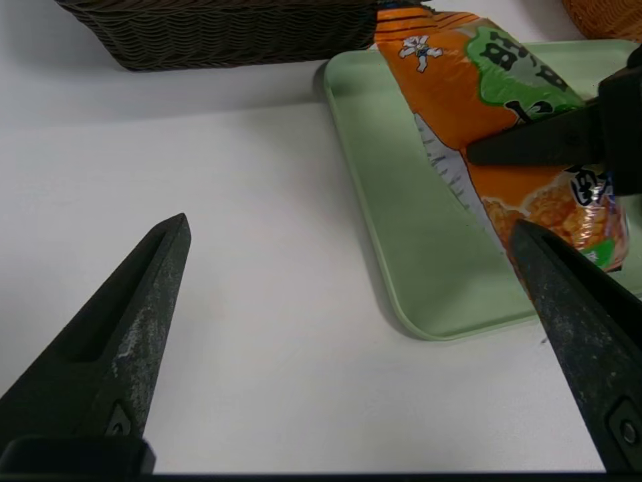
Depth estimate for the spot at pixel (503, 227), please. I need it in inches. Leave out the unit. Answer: 8.7
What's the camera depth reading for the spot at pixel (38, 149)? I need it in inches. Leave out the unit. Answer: 12.4
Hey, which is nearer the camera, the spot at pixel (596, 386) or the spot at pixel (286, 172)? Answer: spot at pixel (596, 386)
